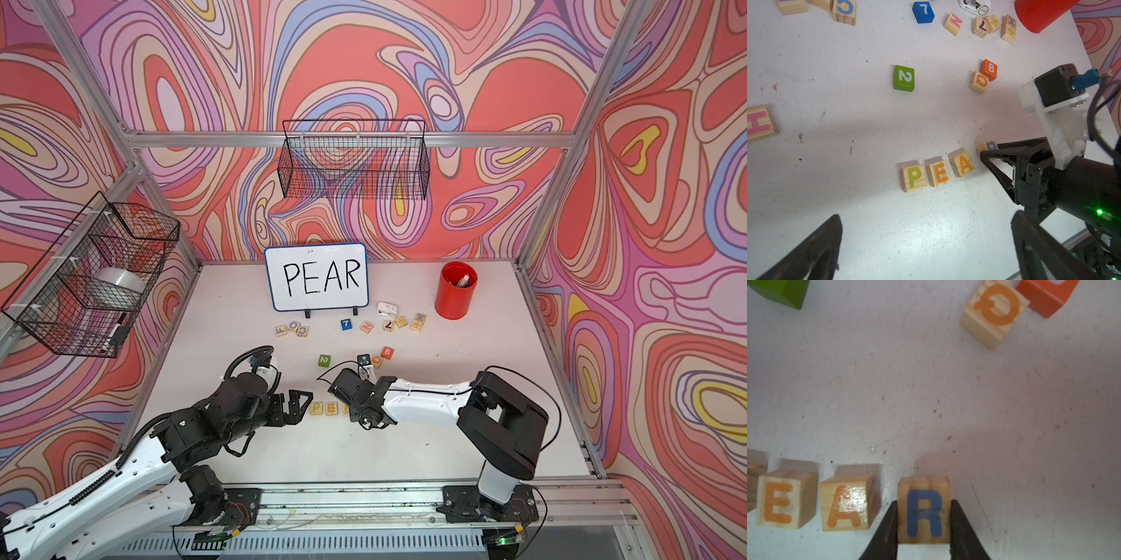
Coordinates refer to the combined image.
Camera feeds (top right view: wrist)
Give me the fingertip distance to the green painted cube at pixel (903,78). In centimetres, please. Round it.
about 19cm

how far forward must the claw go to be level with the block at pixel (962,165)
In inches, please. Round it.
about 5in

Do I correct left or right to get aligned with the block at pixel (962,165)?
right

